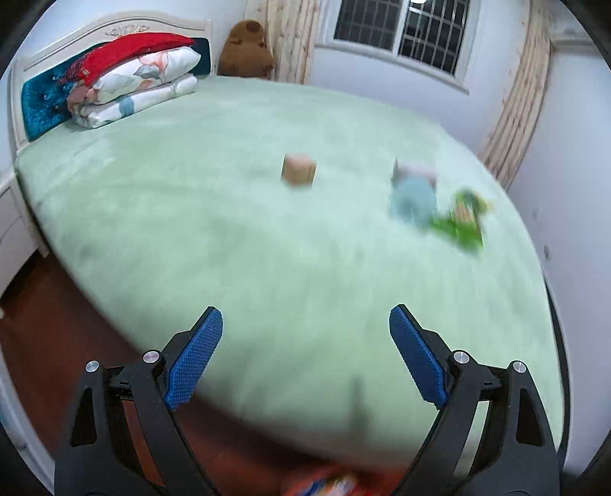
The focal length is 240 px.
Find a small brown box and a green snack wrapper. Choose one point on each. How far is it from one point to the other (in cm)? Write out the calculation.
Small brown box: pixel (299, 171), depth ≈ 30.4 cm
Green snack wrapper: pixel (463, 221), depth ≈ 25.8 cm
Difference in the image plane ≈ 22.7 cm
Depth difference = 30.4 − 25.8 = 4.6 cm
Total distance = √(difference in the image plane² + depth difference²) = √(22.7² + 4.6²) = 23.2 cm
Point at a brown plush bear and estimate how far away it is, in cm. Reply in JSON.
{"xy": [246, 50], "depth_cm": 156.2}
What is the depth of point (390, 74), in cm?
166.0
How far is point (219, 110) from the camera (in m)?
0.640
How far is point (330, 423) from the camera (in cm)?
12.9
